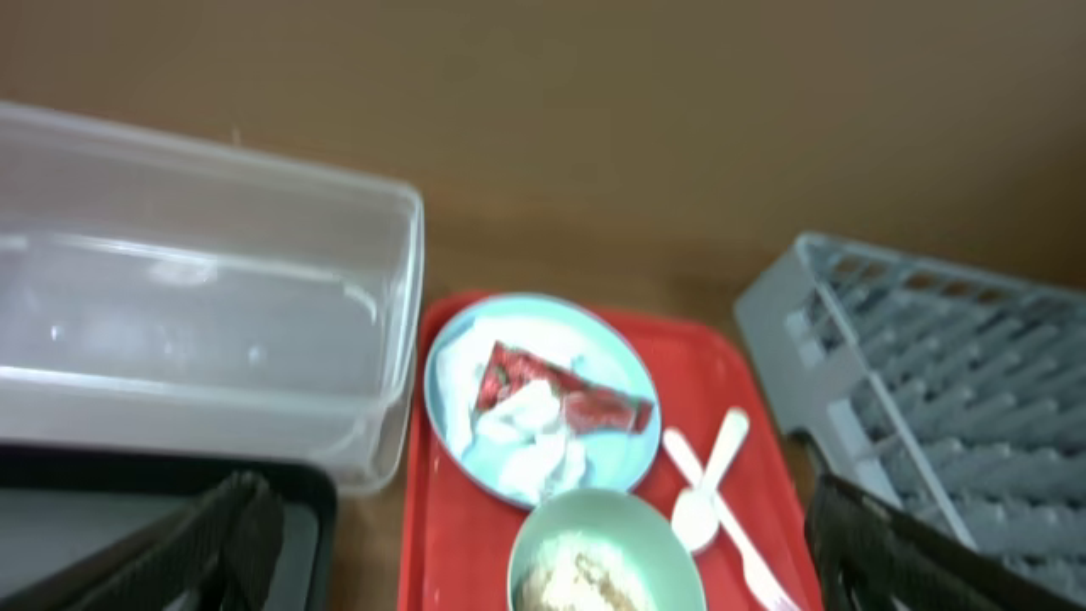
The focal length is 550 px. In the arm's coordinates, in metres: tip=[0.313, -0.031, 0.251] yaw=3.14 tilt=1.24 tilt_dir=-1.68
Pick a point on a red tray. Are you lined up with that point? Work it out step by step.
Red tray: pixel (462, 525)
Spot straight below the gripper: below the image
Error right in the image ≈ 0.026 m
Error up in the image ≈ 0.101 m
Image right, in the arm's axes = (cos(yaw), sin(yaw)) = (cos(3.14), sin(3.14)) = (-1.000, 0.002)
Image up, in the arm's axes = (-sin(yaw), cos(yaw)) = (-0.002, -1.000)
Move = error right * image right + error up * image up = 0.026 * (-1.000, 0.002) + 0.101 * (-0.002, -1.000) = (-0.026, -0.101) m
Goal = tip + move = (0.313, -0.031) + (-0.026, -0.101) = (0.287, -0.132) m
Distance to move = sqrt((-0.026)^2 + (-0.101)^2) = 0.104 m
Lined up (within 0.02 m)? 0.104 >= 0.02, so no
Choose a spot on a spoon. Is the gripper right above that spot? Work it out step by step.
Spoon: pixel (696, 520)
Spot straight below the gripper: below the image
Error right in the image ≈ 0.182 m
Error up in the image ≈ 0.113 m
Image right, in the arm's axes = (cos(yaw), sin(yaw)) = (cos(3.14), sin(3.14)) = (-1.000, 0.002)
Image up, in the arm's axes = (-sin(yaw), cos(yaw)) = (-0.002, -1.000)
Move = error right * image right + error up * image up = 0.182 * (-1.000, 0.002) + 0.113 * (-0.002, -1.000) = (-0.182, -0.113) m
Goal = tip + move = (0.313, -0.031) + (-0.182, -0.113) = (0.131, -0.144) m
Distance to move = sqrt((-0.182)^2 + (-0.113)^2) = 0.214 m
Lined up (within 0.02 m)? 0.214 >= 0.02, so no
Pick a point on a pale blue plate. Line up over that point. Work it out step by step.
Pale blue plate: pixel (620, 452)
Spot straight below the gripper: below the image
Error right in the image ≈ 0.139 m
Error up in the image ≈ 0.169 m
Image right, in the arm's axes = (cos(yaw), sin(yaw)) = (cos(3.14), sin(3.14)) = (-1.000, 0.002)
Image up, in the arm's axes = (-sin(yaw), cos(yaw)) = (-0.002, -1.000)
Move = error right * image right + error up * image up = 0.139 * (-1.000, 0.002) + 0.169 * (-0.002, -1.000) = (-0.139, -0.169) m
Goal = tip + move = (0.313, -0.031) + (-0.139, -0.169) = (0.174, -0.200) m
Distance to move = sqrt((-0.139)^2 + (-0.169)^2) = 0.219 m
Lined up to begin with (within 0.02 m)? 0.219 >= 0.02, so no
